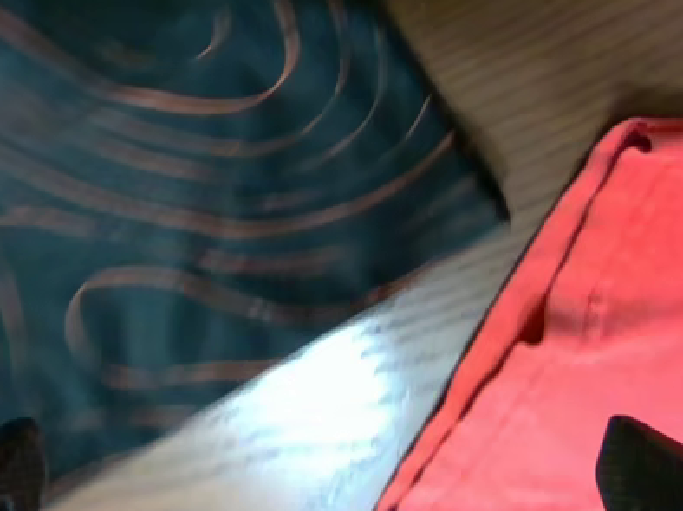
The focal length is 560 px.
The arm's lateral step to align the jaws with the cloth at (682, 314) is 11.2 cm right.
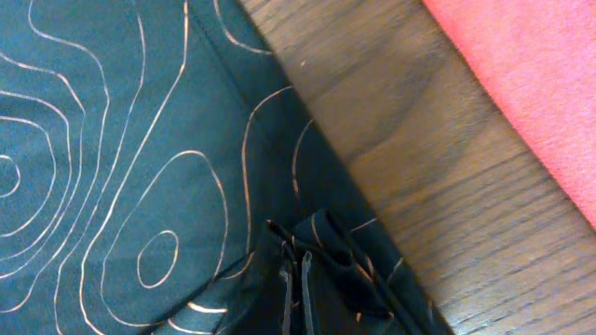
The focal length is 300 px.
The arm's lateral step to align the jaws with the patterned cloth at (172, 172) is 4.8 cm left.
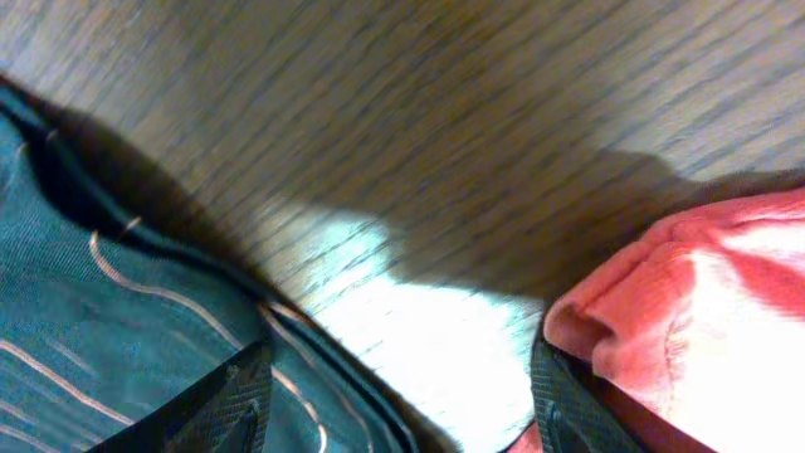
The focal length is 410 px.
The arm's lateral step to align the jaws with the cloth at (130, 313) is 6.8 cm left.
